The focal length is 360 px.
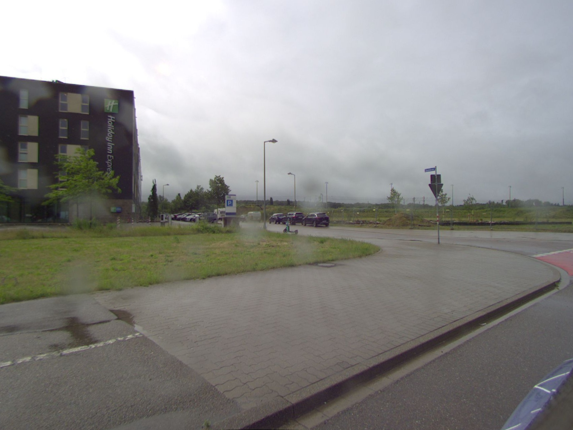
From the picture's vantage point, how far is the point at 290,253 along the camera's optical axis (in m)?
12.3

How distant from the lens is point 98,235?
19.6 metres

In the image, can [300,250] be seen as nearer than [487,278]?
No

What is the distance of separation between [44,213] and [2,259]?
35.9 meters

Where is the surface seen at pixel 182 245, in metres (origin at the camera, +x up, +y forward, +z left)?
(-1.28, 14.97, 4.45)

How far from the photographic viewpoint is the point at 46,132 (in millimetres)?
39621

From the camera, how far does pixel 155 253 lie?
11.4 metres

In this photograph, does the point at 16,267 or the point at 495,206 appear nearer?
the point at 16,267

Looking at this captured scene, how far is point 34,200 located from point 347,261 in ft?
161

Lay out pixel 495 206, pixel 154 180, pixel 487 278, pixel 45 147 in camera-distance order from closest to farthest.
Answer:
pixel 487 278, pixel 495 206, pixel 45 147, pixel 154 180

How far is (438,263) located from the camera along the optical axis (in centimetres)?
1016

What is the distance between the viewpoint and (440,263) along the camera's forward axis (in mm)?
10373

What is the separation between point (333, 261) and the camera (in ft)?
32.4

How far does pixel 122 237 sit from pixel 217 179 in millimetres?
23729

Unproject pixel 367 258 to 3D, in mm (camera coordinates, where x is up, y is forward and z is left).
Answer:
(-1245, 10684, -2374)

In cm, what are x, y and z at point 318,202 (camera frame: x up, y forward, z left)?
(239, 6909, -604)

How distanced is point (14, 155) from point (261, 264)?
141ft

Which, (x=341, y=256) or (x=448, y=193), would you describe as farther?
(x=448, y=193)

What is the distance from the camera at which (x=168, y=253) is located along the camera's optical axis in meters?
11.8

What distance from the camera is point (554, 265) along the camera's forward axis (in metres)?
11.1

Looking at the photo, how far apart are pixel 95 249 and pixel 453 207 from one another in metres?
30.9

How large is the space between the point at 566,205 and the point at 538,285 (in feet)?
101

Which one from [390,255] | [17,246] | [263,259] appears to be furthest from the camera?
[17,246]
